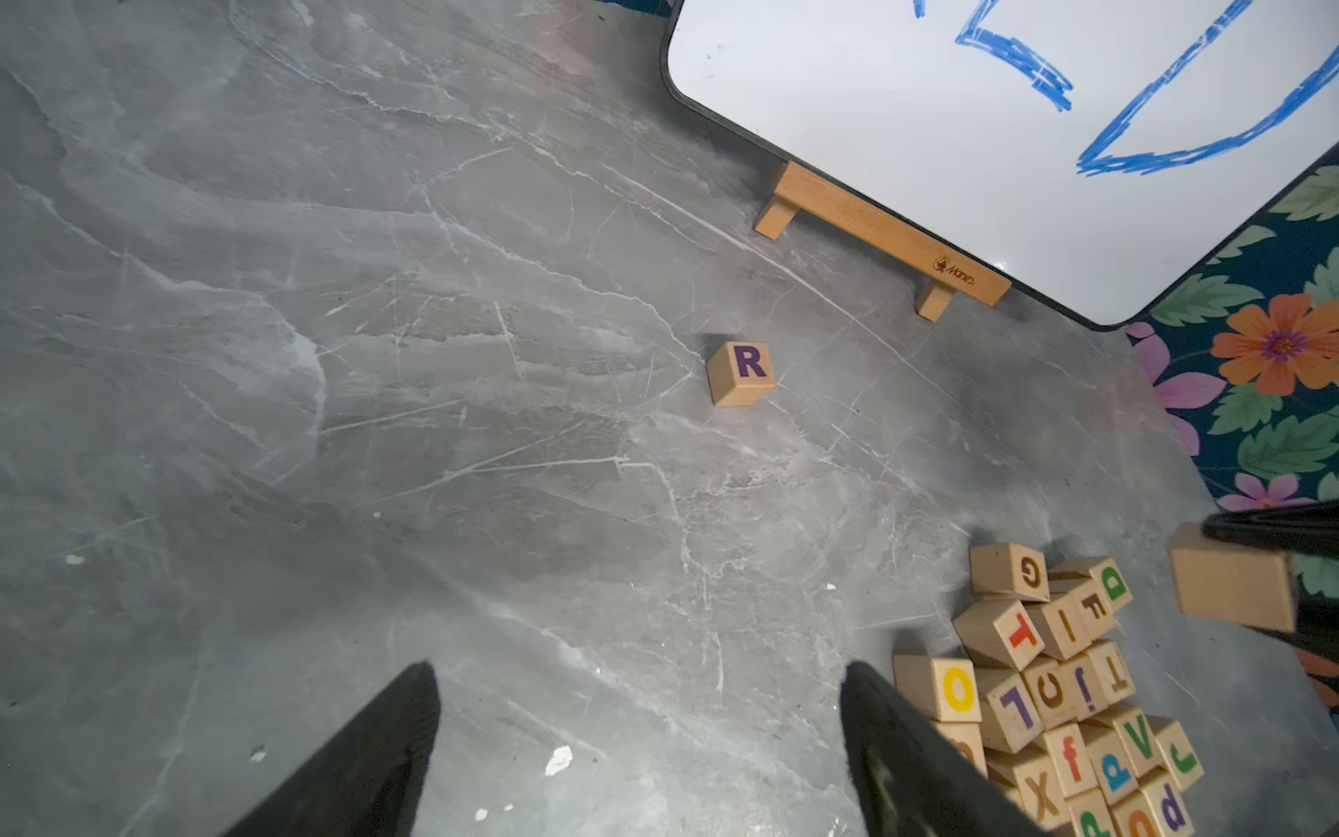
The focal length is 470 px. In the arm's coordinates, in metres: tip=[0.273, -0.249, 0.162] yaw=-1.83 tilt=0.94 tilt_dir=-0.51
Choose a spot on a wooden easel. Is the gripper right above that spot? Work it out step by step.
Wooden easel: at (802, 190)
Going straight down, the gripper lands at: (547, 665)
Error right in the picture ~ 0.144 m
Error up in the picture ~ 0.278 m
Picture right, in the arm's axes = (cos(yaw), sin(yaw)) = (cos(-1.83), sin(-1.83)) = (-0.256, -0.967)
Picture up, in the arm's axes = (-sin(yaw), cos(yaw)) = (0.967, -0.256)
Move = error right * picture right + error up * picture up = 0.144 * (-0.256, -0.967) + 0.278 * (0.967, -0.256) = (0.232, -0.210) m
Goal = tip + move = (0.273, -0.249) + (0.232, -0.210) = (0.505, -0.459) m
Distance to move = sqrt(0.232**2 + (-0.210)**2) = 0.313 m
Lined up (within 0.02 m)? 0.313 >= 0.02, so no
